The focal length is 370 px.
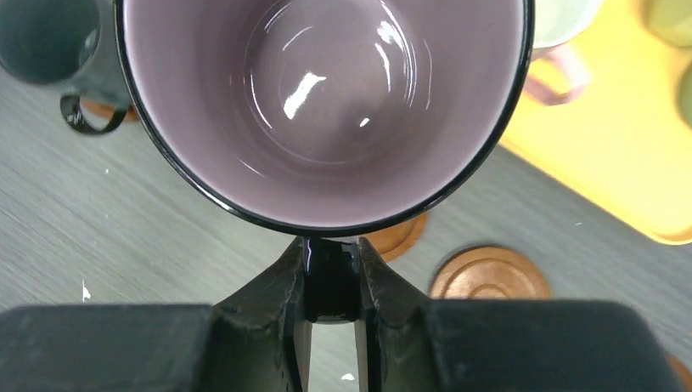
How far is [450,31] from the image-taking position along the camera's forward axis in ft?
0.369

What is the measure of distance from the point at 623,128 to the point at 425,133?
12.33 inches

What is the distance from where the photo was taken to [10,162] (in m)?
0.374

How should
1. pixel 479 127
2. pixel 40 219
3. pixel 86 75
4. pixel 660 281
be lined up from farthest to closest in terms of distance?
pixel 40 219, pixel 660 281, pixel 86 75, pixel 479 127

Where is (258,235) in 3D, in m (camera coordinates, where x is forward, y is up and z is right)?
(0.358, -0.039, -0.085)

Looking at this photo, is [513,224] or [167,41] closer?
[167,41]

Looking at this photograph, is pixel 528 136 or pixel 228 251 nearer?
pixel 528 136

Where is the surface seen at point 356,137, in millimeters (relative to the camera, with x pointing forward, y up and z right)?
(159, 25, 4)

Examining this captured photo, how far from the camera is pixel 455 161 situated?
0.287ft

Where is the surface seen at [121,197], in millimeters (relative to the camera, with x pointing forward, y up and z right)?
(367, -2, -227)

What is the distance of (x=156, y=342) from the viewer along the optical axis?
0.110ft

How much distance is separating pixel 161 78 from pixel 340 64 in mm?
83

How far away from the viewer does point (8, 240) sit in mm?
375

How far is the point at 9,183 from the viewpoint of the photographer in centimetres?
37.4

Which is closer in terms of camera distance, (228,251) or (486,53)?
(486,53)

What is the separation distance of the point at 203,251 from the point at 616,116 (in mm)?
408

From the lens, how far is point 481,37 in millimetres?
96

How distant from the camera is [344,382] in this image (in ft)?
1.161

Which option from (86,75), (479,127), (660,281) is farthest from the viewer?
(660,281)

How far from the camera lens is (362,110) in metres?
0.157

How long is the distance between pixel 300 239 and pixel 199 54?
0.068 meters

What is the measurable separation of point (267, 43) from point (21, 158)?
379mm

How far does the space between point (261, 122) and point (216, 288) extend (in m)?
0.259
